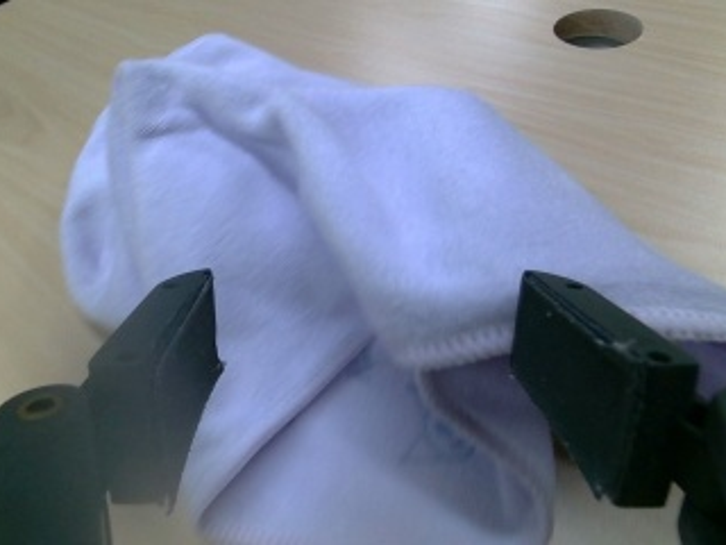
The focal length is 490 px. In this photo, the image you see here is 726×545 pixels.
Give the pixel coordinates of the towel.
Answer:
[341,273]

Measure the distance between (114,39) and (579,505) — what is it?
1.481ft

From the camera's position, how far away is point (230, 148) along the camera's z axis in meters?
0.188

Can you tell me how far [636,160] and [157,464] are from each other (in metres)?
0.250

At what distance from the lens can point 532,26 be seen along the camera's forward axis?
329 mm

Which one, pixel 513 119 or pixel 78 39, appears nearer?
pixel 513 119

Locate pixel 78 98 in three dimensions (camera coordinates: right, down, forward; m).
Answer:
(-0.208, -0.127, 0.343)

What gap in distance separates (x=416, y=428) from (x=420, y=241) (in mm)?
66

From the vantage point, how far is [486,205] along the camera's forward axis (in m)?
0.153

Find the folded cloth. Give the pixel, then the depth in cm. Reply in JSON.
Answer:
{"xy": [368, 393], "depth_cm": 17.5}

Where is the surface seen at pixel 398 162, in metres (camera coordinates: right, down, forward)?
(0.012, -0.038, 0.170)

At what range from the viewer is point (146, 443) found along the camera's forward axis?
67mm

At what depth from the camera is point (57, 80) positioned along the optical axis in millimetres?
364

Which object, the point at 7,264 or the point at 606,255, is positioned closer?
the point at 606,255

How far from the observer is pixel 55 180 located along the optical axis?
11.23 inches

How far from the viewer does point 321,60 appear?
0.334 metres

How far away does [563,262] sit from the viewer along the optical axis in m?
0.130

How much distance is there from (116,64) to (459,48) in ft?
0.845

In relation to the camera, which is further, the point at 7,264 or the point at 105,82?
the point at 105,82
